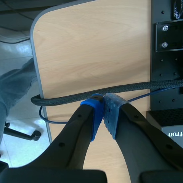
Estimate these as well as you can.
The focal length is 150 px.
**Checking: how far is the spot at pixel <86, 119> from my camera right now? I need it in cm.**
About 9 centimeters.

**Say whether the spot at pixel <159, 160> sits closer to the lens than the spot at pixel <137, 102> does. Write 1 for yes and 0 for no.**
1

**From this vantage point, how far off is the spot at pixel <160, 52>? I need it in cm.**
About 30 centimeters.

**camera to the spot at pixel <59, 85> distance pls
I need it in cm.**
About 33 centimeters.

